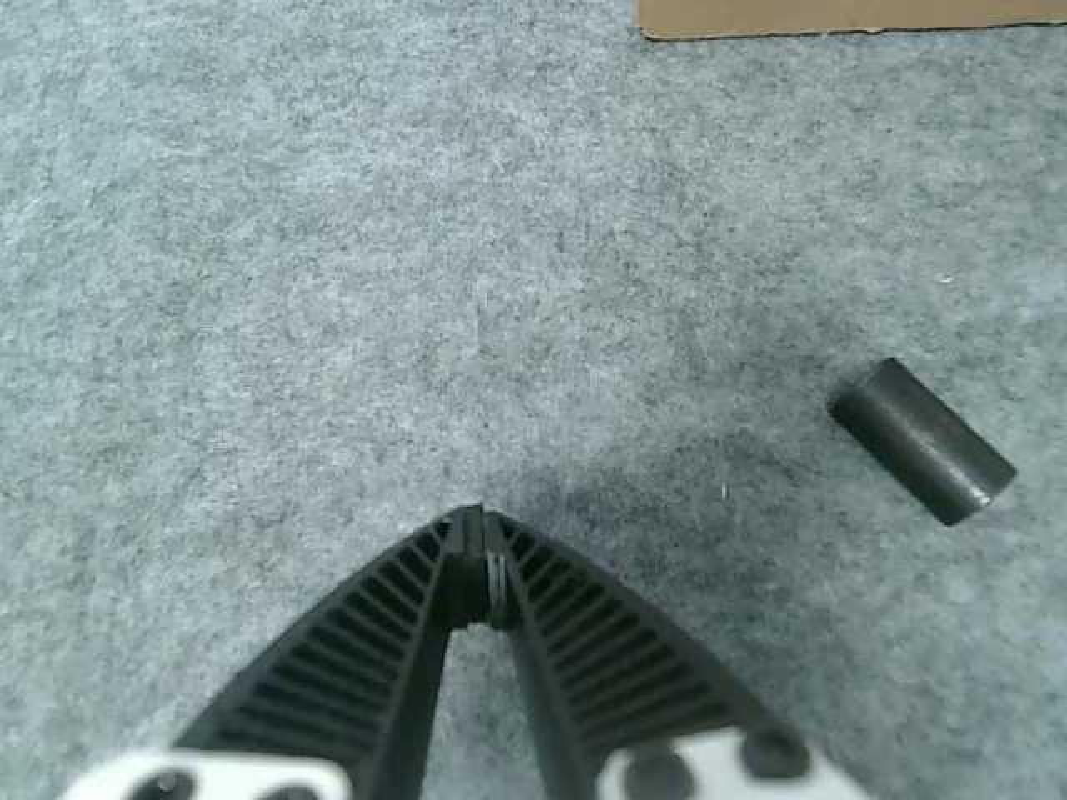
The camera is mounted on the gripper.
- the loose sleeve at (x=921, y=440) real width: 0.018 m.
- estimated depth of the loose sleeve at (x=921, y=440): 0.157 m.
